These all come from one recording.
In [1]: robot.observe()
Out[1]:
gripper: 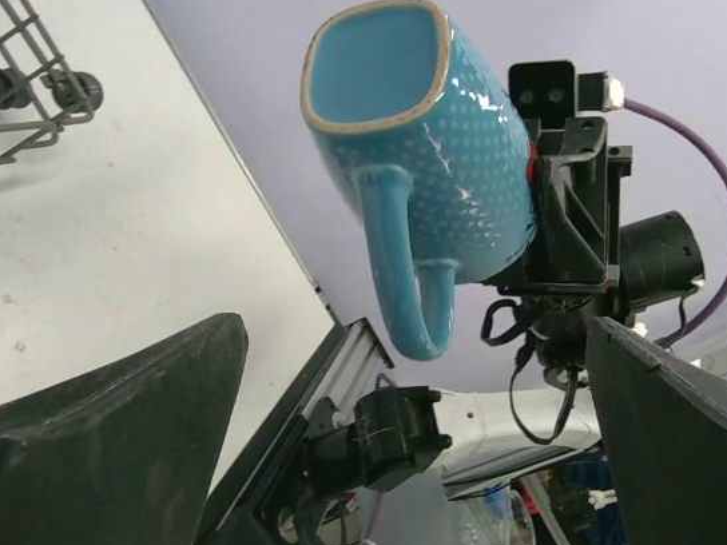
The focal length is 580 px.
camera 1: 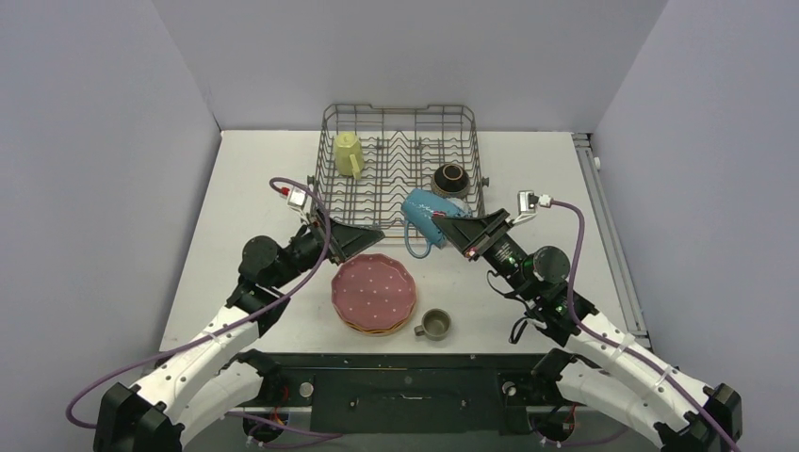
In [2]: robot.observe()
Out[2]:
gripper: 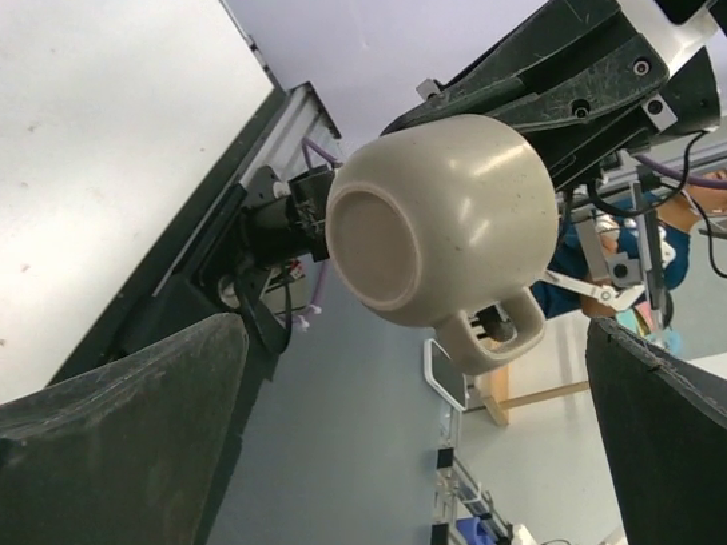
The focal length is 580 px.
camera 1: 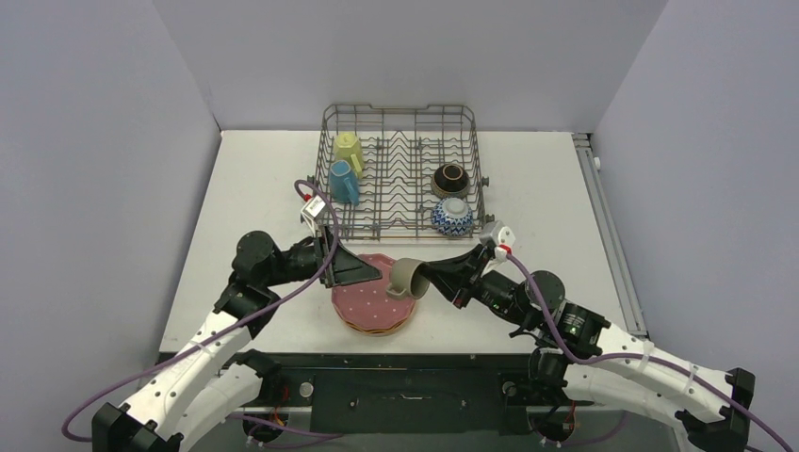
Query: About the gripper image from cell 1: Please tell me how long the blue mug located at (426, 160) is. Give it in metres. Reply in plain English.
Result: 0.114 m end to end.
